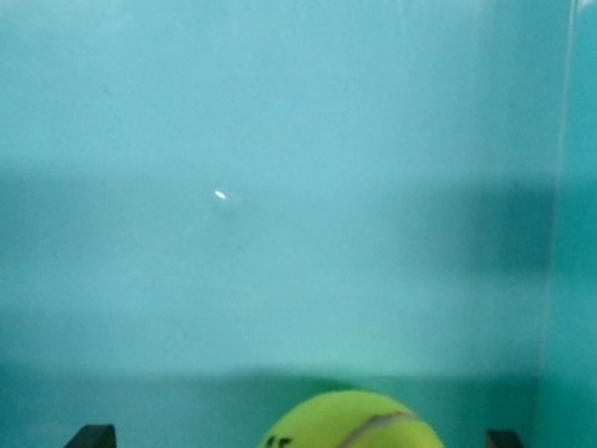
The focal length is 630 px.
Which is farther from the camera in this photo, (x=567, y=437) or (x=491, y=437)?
(x=567, y=437)

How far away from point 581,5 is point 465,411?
0.14 m

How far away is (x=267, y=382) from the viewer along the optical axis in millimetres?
213

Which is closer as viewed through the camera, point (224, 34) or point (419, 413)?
point (224, 34)

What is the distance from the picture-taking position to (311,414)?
7.32 inches

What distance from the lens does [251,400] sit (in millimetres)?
214

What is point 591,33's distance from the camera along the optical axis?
18.2cm

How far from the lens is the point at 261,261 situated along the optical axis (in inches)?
8.02

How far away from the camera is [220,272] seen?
20.4cm

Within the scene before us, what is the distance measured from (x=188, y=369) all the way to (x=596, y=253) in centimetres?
13.5

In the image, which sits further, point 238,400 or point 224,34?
point 238,400

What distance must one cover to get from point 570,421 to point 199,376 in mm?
123

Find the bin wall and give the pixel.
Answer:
[230, 149]

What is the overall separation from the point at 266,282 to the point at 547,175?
0.10 m

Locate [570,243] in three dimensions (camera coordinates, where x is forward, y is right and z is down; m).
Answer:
(0.197, 0.088, 0.006)

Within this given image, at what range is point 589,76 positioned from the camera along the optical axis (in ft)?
0.60

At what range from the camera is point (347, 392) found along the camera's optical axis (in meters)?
0.20

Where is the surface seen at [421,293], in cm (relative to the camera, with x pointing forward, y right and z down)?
(20.7, 4.1, 2.3)
